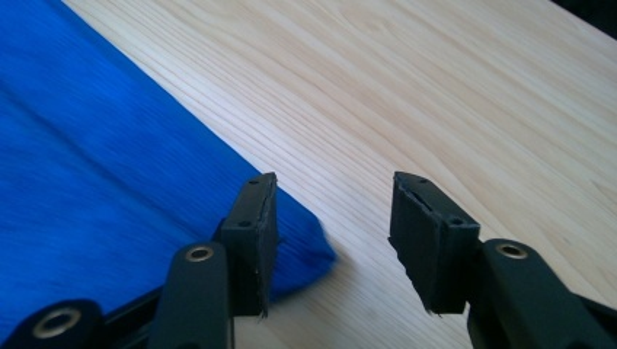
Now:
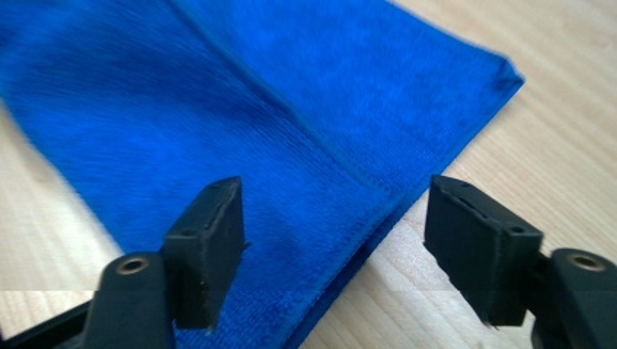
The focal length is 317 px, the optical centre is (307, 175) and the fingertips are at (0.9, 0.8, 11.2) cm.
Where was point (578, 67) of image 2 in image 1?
[355, 52]
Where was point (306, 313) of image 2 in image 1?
out of view
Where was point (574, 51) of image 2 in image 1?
[350, 36]
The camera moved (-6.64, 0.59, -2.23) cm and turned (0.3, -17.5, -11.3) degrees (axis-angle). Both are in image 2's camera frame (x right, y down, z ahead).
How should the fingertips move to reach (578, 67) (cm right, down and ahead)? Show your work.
Same point in image 1: (355, 52)
Lens distortion: small
With the camera's turn undone = (355, 52) rotated by (-0.3, 17.5, 11.3) degrees = (489, 63)
Disparity in x = 489 - 578 = -89 px
Pixels from centre = 489 - 307 = 182 px
Depth = (focal length × move right - pixels from centre × move ahead) / disparity = (317 × (-6.64) - 182 × (-2.23)) / (-89) = (-2104.88 - (-405.86)) / (-89) = -1699.02 / (-89) = 19.1 cm
Right of the camera ≈ 16.5 cm
Down from the camera ≈ -6.5 cm
Offset = (right, down, depth) - fingertips = (16.5, -6.5, 19.1) - (0.9, 0.8, 11.2) = (15.6, -7.3, 7.9) cm
Would closing now pinch that exact spot? no
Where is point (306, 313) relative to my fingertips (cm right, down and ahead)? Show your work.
Same point in image 1: out of view, so can't triangulate
Depth ≈ 9.9 cm
Right of the camera = (x - centre x) × depth / focal length = (306 - 307) × 9.9 / 317 = 0.0 cm
Down from the camera = (y - centre y) × depth / focal length = (313 - 175) × 9.9 / 317 = 4.3 cm
Offset = (right, down, depth) - fingertips = (0.0, 4.3, 9.9) - (0.9, 0.8, 11.2) = (-0.9, 3.5, -1.3) cm
Would closing now pinch that exact spot? no
